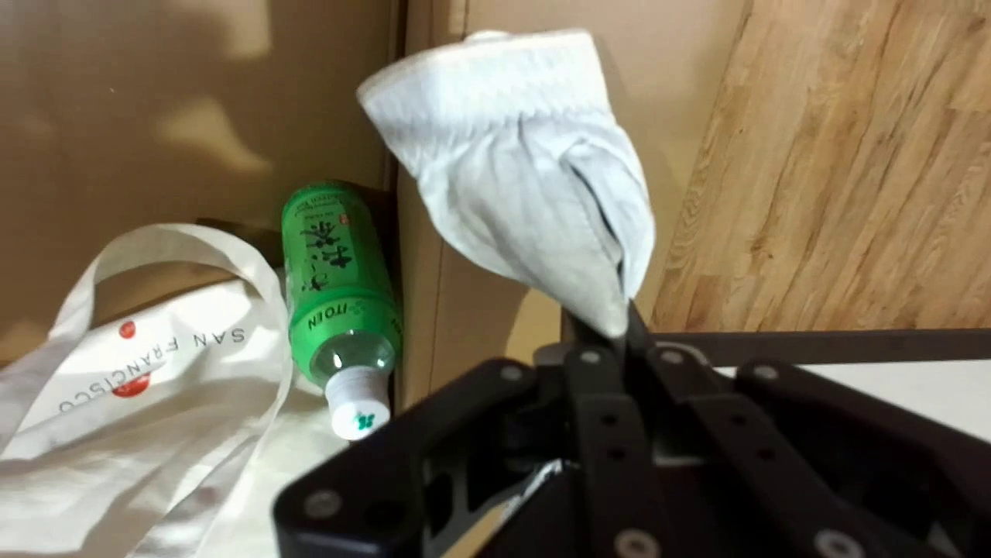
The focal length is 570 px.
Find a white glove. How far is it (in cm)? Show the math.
Pixel: (526, 178)
Edges: (464, 41), (569, 310)
Apparent span = √((569 - 464)² + (310 - 41)²) = 289 px
Actual span ≈ 7.7 cm
Distance from the camera = focal length · actual span / apparent span = 570 · 7.7 / 289 = 15.2 cm
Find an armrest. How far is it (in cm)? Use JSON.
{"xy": [484, 318], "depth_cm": 23.3}
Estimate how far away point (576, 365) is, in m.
0.126
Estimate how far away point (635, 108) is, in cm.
20.1
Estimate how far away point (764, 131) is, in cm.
101.6
